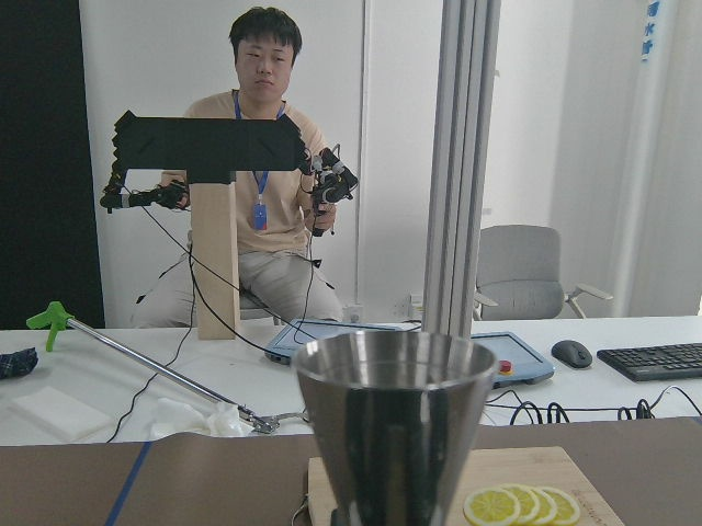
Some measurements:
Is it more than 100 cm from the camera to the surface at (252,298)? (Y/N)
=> Y
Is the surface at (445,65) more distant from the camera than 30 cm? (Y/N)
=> Y
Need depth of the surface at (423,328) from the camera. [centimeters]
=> 67.2
